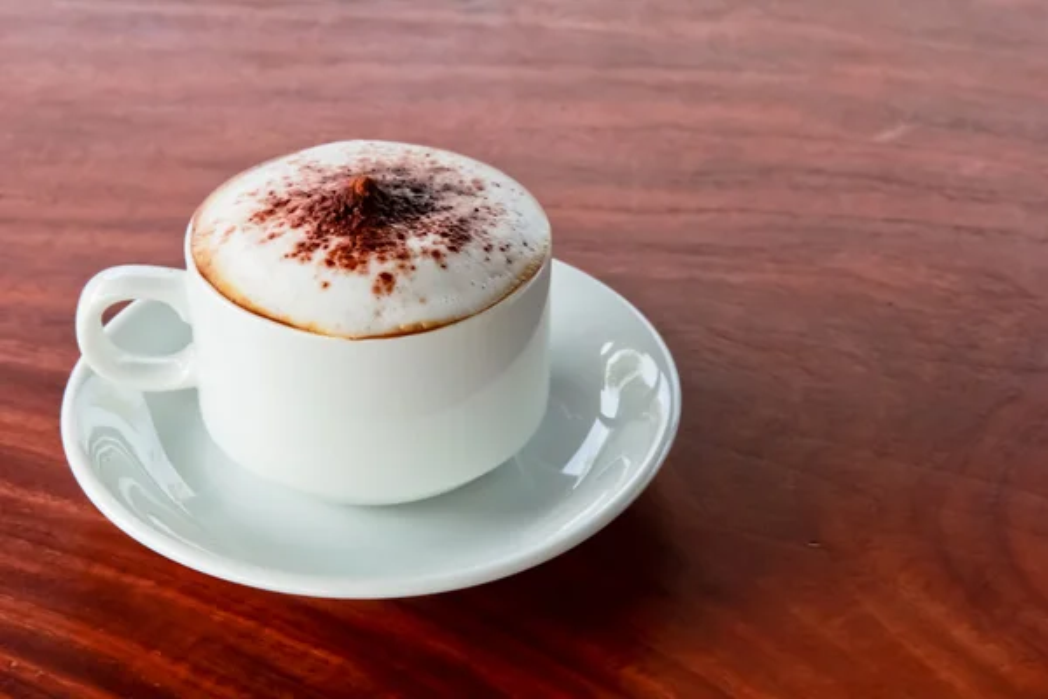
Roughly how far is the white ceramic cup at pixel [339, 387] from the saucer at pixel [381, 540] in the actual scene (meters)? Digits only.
0.042
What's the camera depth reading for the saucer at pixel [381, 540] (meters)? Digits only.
0.446
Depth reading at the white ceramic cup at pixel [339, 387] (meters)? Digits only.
0.427
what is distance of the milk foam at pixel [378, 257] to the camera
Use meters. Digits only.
0.424
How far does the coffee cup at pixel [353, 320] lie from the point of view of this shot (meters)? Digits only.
0.418
